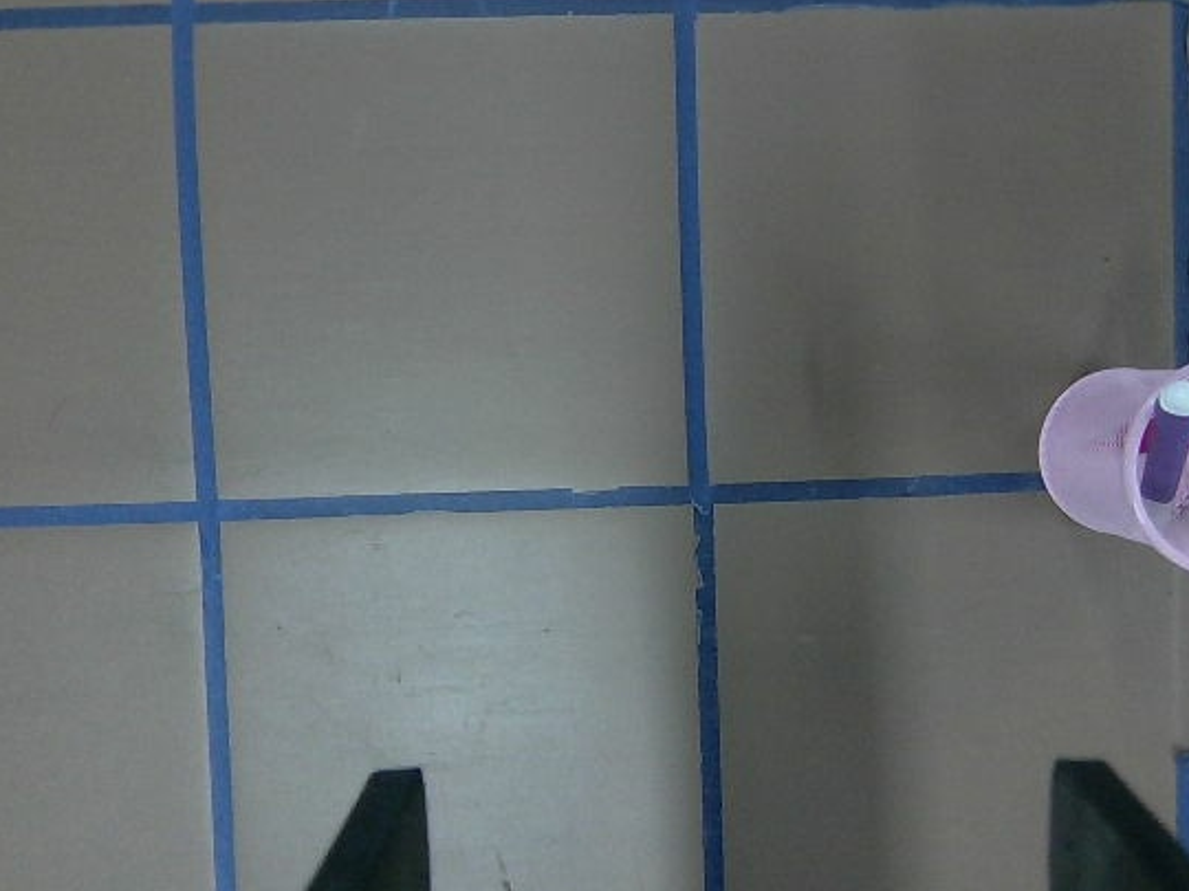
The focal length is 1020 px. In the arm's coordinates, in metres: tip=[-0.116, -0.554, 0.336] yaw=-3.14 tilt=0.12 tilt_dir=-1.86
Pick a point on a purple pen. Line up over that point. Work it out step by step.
Purple pen: pixel (1179, 403)
Where the gripper would land: (661, 535)
Offset right in the picture ≈ 0.198 m
Offset up in the picture ≈ 0.060 m
Picture right, in the arm's axes = (cos(yaw), sin(yaw)) = (cos(-3.14), sin(-3.14)) = (-1.000, -0.002)
Picture up, in the arm's axes = (-sin(yaw), cos(yaw)) = (0.002, -1.000)
Move = offset right × picture right + offset up × picture up = 0.198 × (-1.000, -0.002) + 0.060 × (0.002, -1.000) = (-0.198, -0.060) m
New position = tip + move = (-0.116, -0.554) + (-0.198, -0.060) = (-0.314, -0.614) m
Distance to move = √((-0.198)² + (-0.060)²) = 0.207 m
Lined up already (within 0.02 m)? 0.207 ≥ 0.02, so no
